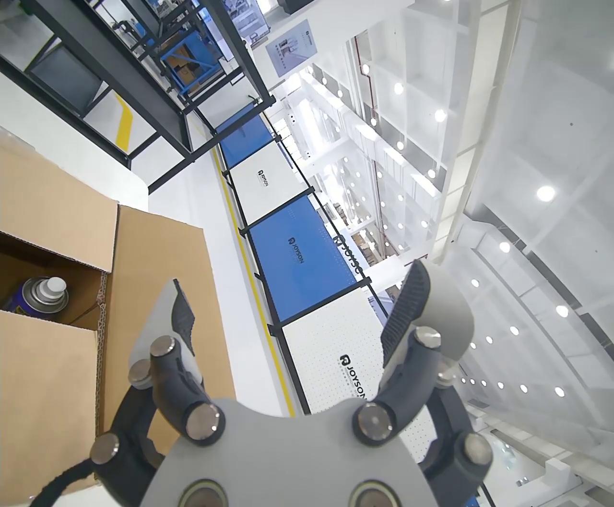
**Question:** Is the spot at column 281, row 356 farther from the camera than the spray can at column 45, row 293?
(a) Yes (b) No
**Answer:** (a) Yes

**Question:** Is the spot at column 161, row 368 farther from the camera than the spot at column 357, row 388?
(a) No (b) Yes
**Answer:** (a) No

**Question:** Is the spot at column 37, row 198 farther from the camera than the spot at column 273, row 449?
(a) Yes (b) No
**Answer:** (a) Yes

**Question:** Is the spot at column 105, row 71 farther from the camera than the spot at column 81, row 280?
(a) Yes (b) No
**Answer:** (a) Yes

